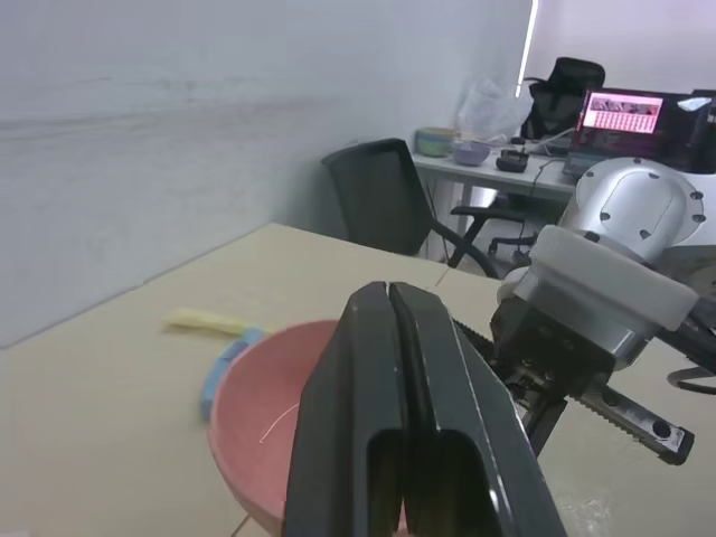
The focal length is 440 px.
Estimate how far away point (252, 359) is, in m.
0.250
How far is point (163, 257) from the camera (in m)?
0.670
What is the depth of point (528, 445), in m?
0.060
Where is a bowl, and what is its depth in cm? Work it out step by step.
Pixel: (468, 151)
Endpoints: (453, 152), (487, 154)
Apparent size = sqrt((487 - 453)^2 + (154 - 152)^2) = 34 px
True size: about 9.7 cm
Distance = focal length * true size / apparent size = 440 * 9.7 / 34 = 125.5 cm
